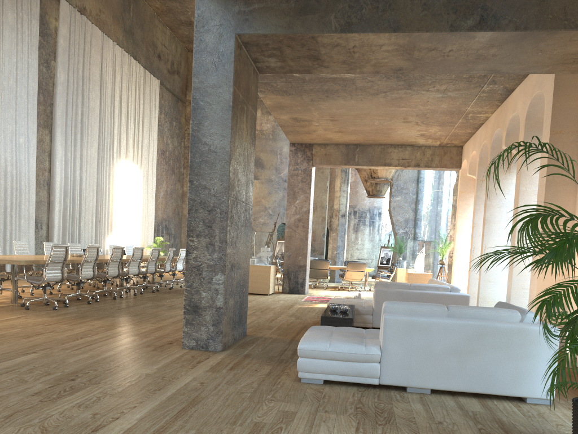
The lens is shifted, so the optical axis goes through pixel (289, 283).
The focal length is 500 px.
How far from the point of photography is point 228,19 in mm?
5038

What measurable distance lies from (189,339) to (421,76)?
5334 millimetres

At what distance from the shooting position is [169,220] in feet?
84.3

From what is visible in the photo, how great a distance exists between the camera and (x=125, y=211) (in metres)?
20.5

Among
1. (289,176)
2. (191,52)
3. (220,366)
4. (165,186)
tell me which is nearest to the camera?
(220,366)

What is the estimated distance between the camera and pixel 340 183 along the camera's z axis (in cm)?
1853

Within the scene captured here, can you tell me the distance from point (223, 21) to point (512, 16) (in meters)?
2.79

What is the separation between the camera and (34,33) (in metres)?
14.4

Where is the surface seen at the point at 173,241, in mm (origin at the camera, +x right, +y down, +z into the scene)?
(-6143, -2293, 26401)

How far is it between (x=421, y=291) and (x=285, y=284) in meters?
6.05

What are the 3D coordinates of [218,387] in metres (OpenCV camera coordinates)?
(-0.55, 0.81, 3.91)

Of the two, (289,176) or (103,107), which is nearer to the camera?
(289,176)

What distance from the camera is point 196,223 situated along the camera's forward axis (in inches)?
205

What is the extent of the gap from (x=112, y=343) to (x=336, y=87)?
557 cm

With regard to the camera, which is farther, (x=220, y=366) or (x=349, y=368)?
(x=220, y=366)

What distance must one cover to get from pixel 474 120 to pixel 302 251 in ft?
16.7

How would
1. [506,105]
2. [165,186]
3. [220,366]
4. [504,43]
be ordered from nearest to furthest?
[220,366] → [504,43] → [506,105] → [165,186]

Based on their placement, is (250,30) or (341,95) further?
(341,95)

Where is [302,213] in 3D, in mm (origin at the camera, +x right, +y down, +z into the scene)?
(355, -1802, 12735)

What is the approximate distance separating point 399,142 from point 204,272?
27.1 ft

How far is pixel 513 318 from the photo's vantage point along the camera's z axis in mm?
4003

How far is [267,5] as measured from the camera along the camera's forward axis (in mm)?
4972

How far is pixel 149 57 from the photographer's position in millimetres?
22231
